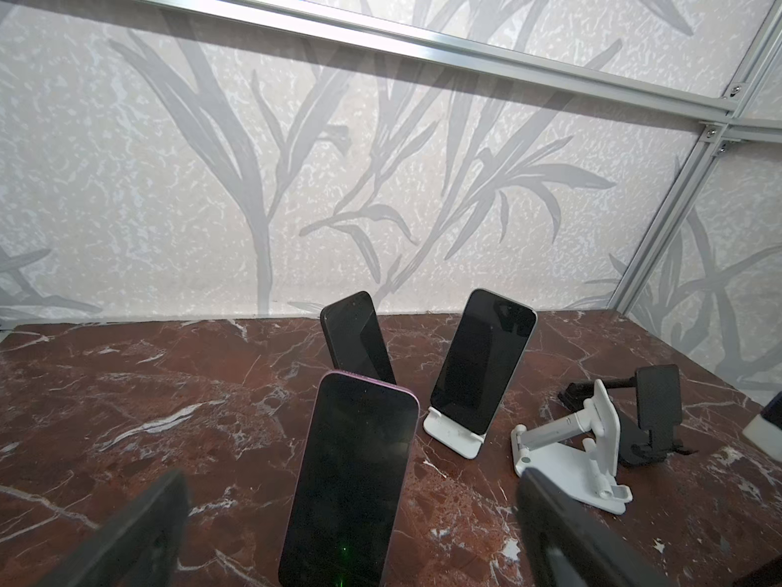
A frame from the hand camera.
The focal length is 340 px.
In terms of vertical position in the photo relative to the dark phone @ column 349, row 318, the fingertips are further down.
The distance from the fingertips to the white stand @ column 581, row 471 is 16.0 in.
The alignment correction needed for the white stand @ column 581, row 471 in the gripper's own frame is 10.2 in right and 9.8 in down.
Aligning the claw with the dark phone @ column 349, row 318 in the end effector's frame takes 0.1 in left and 3.1 in down.
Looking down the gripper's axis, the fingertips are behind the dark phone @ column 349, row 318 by 8.7 in.
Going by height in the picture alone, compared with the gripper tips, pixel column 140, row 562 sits lower.
